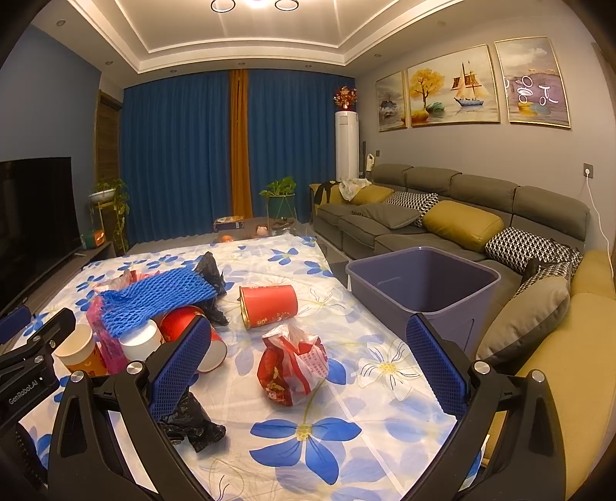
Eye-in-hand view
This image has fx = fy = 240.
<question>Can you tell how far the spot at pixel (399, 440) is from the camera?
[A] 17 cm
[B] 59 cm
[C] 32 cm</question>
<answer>[A]</answer>
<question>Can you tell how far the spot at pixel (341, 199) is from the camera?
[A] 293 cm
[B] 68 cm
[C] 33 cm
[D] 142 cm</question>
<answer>[A]</answer>
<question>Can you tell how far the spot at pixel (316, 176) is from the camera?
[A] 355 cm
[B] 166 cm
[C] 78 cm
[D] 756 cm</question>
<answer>[A]</answer>
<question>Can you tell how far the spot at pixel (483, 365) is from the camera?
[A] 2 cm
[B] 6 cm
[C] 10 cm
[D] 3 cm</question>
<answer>[B]</answer>
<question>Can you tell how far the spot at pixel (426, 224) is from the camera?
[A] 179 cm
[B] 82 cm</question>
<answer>[A]</answer>
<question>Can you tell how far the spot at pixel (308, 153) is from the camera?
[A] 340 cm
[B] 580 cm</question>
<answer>[A]</answer>
